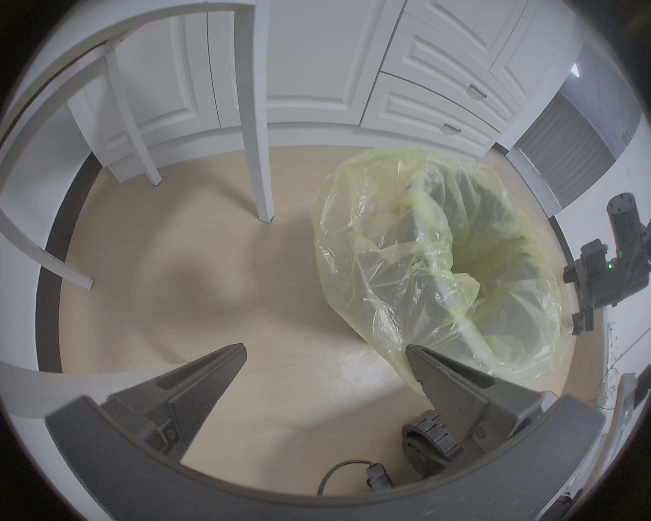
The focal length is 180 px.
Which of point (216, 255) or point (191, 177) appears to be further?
point (191, 177)

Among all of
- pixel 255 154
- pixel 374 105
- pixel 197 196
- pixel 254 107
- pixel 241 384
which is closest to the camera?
pixel 254 107

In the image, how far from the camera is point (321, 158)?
486mm

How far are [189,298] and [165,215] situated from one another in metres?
0.229

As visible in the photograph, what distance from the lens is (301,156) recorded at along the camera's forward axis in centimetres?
47.4

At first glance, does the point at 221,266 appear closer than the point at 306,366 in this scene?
No

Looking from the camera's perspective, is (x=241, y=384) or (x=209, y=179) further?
(x=209, y=179)

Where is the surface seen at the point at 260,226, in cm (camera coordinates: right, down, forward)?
(-13.7, -7.3, 35.5)

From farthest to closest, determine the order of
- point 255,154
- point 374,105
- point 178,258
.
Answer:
point 374,105 → point 178,258 → point 255,154

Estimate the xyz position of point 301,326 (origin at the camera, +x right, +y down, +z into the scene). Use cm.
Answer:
(-4.0, 11.2, 29.3)

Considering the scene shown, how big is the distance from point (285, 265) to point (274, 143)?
0.395 meters

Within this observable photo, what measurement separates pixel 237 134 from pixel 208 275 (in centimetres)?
39.4

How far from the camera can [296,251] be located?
34.8 centimetres

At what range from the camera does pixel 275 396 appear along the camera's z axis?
0.238 meters

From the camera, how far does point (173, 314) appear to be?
25.2cm

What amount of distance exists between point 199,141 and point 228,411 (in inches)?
24.88

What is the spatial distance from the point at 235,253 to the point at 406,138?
2.259ft

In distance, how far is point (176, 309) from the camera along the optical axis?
0.256m

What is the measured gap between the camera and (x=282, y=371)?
0.257 metres

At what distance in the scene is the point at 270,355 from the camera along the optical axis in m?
0.264

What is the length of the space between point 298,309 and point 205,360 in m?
0.245

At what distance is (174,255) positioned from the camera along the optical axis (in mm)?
294

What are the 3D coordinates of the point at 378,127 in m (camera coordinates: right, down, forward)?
(0.175, -0.436, 0.477)
